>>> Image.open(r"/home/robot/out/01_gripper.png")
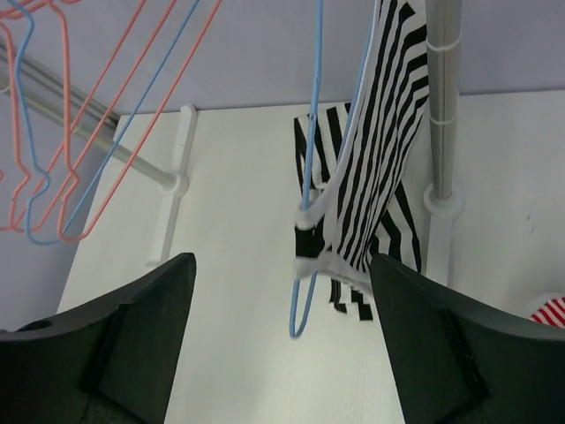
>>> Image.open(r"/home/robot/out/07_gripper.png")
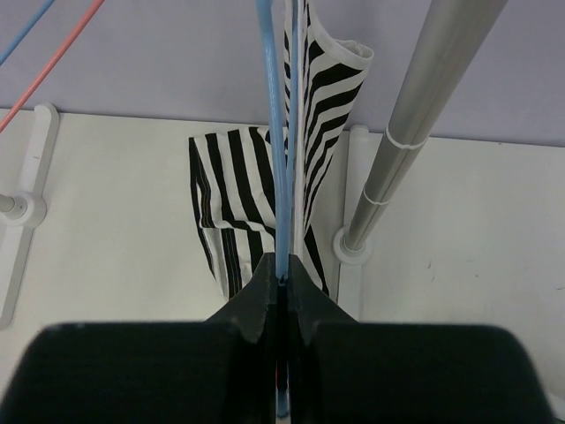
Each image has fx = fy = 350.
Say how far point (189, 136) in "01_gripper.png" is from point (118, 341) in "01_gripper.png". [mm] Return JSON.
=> {"result_mm": 723}
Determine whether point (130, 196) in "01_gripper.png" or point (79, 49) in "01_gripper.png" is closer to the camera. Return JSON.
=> {"result": "point (79, 49) in \"01_gripper.png\""}
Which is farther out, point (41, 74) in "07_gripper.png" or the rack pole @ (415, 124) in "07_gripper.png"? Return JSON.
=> {"result": "point (41, 74) in \"07_gripper.png\""}
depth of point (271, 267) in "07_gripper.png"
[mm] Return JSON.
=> {"result_mm": 124}
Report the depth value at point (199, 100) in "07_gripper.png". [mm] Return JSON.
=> {"result_mm": 524}
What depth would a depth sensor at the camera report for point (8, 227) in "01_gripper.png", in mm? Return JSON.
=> {"result_mm": 688}
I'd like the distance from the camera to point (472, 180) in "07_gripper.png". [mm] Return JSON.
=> {"result_mm": 528}
